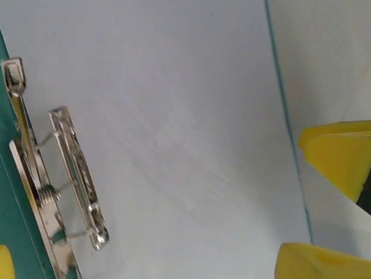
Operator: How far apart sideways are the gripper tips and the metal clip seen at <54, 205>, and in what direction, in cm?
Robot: Roughly 4.4cm left.
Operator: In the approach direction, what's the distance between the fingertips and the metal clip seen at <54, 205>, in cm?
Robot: That'd be 6.8cm.
